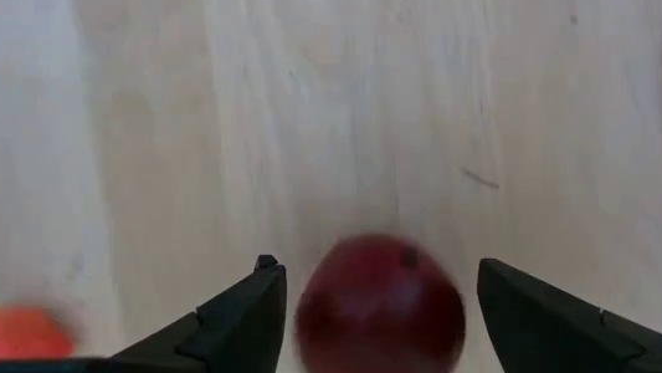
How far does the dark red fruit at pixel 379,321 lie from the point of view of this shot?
I'd estimate 0.096 m.
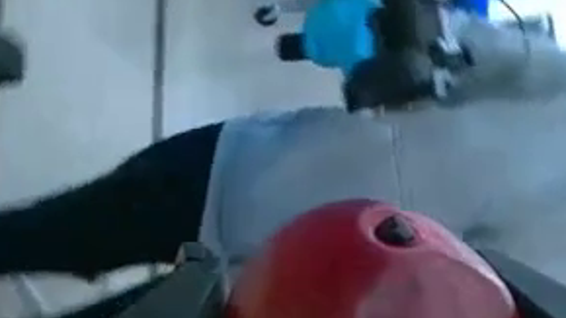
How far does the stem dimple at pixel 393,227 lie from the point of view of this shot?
I'd estimate 0.083 m.
